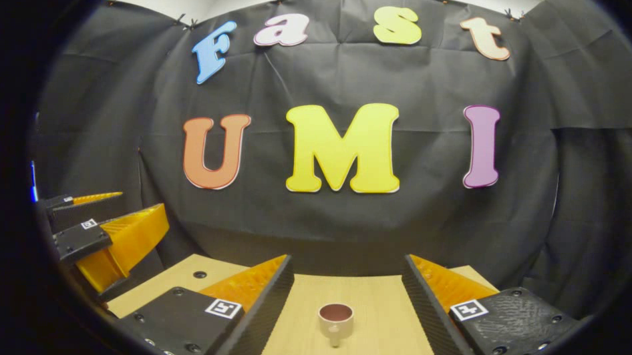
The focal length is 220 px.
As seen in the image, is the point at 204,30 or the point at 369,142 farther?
the point at 204,30

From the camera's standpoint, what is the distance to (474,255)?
2.035 feet

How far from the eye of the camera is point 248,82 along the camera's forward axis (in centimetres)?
78.7

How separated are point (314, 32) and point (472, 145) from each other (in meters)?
0.832

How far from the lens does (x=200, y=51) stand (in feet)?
2.829

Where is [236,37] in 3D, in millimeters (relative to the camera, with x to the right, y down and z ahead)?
(-453, -798, 823)

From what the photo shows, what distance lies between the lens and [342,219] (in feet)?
2.210

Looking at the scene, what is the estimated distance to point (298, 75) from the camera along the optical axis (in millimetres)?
729

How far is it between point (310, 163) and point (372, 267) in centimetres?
47.6

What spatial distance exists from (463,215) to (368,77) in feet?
2.193

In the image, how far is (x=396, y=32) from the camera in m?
0.661

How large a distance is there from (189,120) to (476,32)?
1.409 metres

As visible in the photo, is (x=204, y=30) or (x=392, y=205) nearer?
(x=392, y=205)

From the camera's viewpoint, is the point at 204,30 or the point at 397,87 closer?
the point at 397,87

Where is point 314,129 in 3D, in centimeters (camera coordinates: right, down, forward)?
(-0.6, -18.5, 70.7)

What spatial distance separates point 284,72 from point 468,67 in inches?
29.80

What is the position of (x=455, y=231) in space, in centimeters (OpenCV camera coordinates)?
(48.6, 22.8, 62.1)

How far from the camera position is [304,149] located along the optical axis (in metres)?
0.710

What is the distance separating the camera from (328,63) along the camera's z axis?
0.710 m

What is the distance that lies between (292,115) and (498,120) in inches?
30.78

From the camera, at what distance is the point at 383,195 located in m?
0.652
